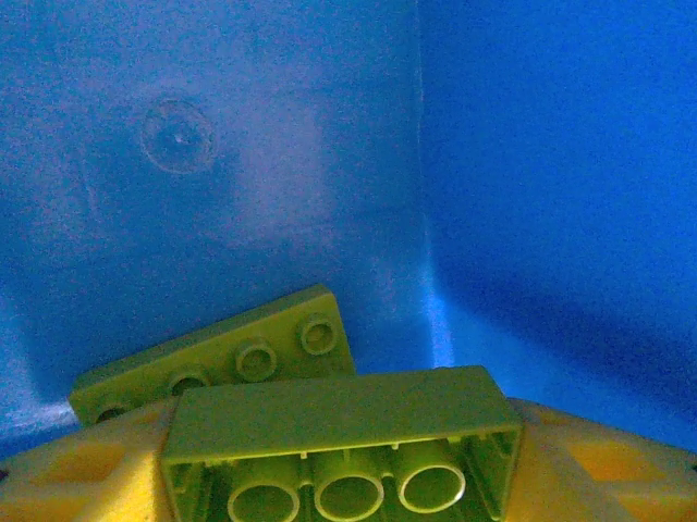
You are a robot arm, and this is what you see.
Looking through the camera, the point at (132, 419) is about eight centimetres away.
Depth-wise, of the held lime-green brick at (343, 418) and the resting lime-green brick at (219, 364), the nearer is the held lime-green brick.
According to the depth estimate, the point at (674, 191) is six centimetres from the camera.
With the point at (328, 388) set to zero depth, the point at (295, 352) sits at two centimetres.
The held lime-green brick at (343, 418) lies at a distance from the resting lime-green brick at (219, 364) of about four centimetres.
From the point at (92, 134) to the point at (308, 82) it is five centimetres.
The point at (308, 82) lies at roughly ten centimetres from the camera.
